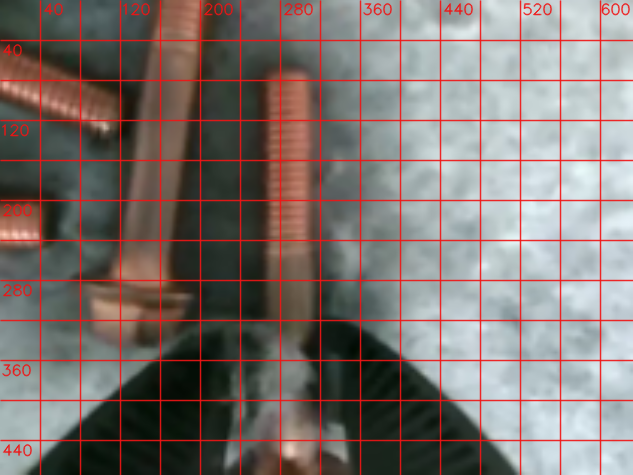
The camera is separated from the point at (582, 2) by 101 mm.
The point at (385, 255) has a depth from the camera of 107 mm.
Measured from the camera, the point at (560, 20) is 102 mm away.
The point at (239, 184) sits 104 mm from the camera.
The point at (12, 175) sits 102 mm from the camera.
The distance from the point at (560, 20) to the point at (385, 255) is 44 mm.
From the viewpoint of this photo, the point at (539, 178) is 106 mm away.
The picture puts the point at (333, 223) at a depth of 106 mm.
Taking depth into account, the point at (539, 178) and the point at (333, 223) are 33 mm apart.
